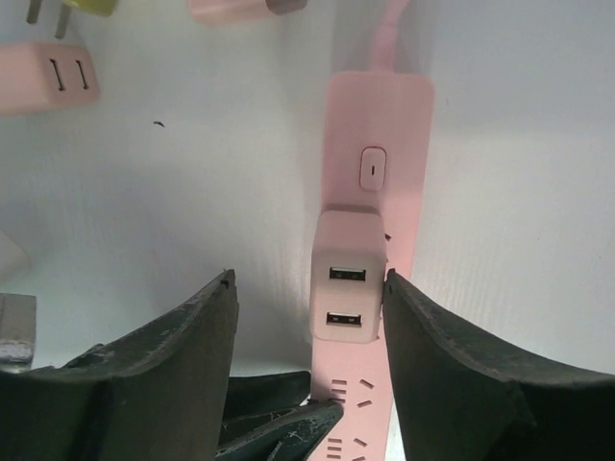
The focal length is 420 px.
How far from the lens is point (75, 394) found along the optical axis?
47 mm

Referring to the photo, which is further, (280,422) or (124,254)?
(124,254)

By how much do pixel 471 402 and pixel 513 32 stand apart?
16.9cm

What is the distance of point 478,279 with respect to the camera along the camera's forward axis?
219 mm

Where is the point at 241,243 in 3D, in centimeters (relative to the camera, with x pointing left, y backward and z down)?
(3.5, -22.4, 0.7)

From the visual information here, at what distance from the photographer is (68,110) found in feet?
0.68

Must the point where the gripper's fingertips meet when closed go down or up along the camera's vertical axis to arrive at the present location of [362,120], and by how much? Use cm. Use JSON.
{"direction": "up", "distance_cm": 6.2}

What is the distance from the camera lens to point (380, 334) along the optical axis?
0.20m

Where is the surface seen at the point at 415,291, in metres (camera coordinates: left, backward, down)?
(-0.031, -0.120, 0.018)

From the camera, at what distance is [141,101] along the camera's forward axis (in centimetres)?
20.1

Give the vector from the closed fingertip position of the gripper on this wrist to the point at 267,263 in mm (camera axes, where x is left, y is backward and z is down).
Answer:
(23, -78, 1)

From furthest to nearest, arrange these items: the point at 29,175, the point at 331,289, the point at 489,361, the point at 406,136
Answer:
the point at 29,175
the point at 406,136
the point at 331,289
the point at 489,361

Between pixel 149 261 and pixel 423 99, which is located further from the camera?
pixel 149 261

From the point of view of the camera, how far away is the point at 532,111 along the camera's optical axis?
0.611 feet

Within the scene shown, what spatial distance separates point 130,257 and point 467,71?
0.651 ft

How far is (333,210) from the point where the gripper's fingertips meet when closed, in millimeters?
42

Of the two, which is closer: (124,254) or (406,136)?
(406,136)

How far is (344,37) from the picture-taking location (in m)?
0.18

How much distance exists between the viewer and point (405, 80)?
0.16 meters

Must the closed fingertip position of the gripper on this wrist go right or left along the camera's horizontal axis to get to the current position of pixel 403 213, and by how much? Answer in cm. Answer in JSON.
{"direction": "right", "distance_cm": 4.1}

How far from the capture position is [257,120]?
200 mm

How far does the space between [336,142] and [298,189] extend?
0.04 m

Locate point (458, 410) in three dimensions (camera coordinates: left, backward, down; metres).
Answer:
(-0.027, -0.072, 0.032)

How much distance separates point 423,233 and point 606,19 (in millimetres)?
120

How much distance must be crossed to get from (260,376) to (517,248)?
0.15 metres

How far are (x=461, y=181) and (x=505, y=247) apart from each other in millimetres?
44

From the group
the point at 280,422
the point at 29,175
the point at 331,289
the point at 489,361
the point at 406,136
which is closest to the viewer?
the point at 489,361
